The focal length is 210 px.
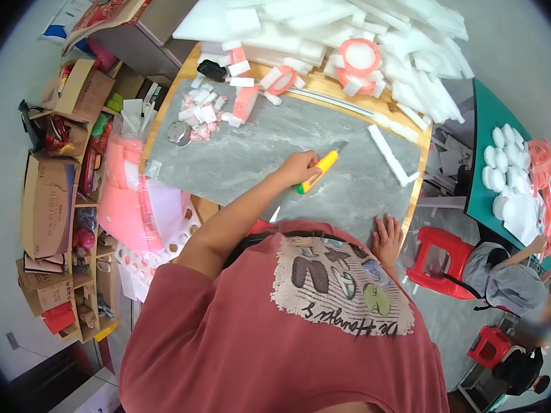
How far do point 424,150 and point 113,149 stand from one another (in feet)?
4.308

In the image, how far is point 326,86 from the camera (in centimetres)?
54.4

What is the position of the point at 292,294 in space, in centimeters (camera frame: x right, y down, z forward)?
(1.5, 7.9, 17.8)

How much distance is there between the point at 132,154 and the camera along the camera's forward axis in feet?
2.530

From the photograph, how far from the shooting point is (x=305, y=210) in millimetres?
546

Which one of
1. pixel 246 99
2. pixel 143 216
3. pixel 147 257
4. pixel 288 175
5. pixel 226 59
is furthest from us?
pixel 147 257

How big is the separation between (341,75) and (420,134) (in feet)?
0.985

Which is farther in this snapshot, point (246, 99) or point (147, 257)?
point (147, 257)

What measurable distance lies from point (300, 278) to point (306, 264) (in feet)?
0.073

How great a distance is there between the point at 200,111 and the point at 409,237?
142.6 cm

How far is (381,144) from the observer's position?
50.6 cm

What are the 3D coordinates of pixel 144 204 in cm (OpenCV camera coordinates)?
(-65.1, -1.4, 90.8)

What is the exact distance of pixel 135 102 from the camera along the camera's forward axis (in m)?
0.906

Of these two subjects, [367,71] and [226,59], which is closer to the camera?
[367,71]

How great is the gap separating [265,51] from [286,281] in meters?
0.584

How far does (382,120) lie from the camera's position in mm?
517

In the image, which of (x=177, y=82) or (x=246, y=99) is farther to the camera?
(x=177, y=82)

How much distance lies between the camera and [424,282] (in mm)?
1003

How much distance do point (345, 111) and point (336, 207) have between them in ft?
0.897

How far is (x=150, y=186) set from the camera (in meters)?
0.888

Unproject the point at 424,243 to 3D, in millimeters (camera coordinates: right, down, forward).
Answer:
(972, 239, 1116)

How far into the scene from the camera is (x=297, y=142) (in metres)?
0.543

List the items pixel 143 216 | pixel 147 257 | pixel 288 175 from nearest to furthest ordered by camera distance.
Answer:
pixel 288 175 < pixel 143 216 < pixel 147 257
